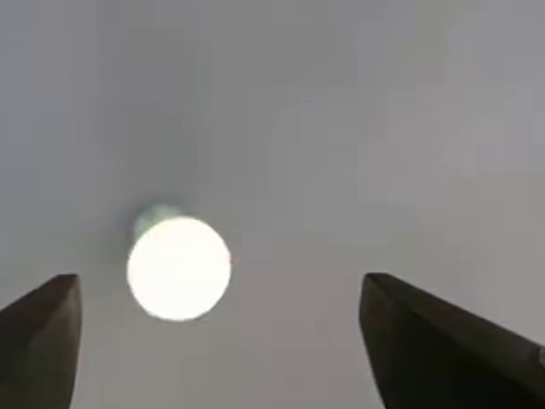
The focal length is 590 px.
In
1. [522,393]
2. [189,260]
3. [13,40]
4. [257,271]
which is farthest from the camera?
[257,271]

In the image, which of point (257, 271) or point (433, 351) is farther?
point (257, 271)

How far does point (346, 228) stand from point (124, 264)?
0.258ft

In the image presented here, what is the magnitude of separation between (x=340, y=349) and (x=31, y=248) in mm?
115

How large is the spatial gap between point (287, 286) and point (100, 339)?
68 mm

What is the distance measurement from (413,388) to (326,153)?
0.13 meters

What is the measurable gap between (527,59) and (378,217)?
0.08 meters

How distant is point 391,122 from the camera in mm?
215

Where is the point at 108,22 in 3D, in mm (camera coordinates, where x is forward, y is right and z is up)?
(189, -54, 60)

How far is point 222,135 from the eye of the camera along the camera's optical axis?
0.663 ft

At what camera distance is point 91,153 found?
0.631 feet

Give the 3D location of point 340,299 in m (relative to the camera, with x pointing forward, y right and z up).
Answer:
(0.218, 0.023, -0.034)

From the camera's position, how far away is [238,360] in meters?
0.21

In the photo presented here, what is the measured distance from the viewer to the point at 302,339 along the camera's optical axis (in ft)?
0.71

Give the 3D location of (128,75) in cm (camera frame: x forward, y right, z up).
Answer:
(19.2, -4.8, 4.3)

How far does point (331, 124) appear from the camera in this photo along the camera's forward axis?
21.0 cm

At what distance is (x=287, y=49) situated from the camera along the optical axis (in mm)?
204

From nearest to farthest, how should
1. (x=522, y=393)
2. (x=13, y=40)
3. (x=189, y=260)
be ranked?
1. (x=522, y=393)
2. (x=189, y=260)
3. (x=13, y=40)

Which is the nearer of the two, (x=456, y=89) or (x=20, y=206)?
(x=20, y=206)

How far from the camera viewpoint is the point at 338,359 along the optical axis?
0.22 metres

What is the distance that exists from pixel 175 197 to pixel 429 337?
126 mm

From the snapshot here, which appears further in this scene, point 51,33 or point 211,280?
point 51,33

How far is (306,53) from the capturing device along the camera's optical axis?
206mm
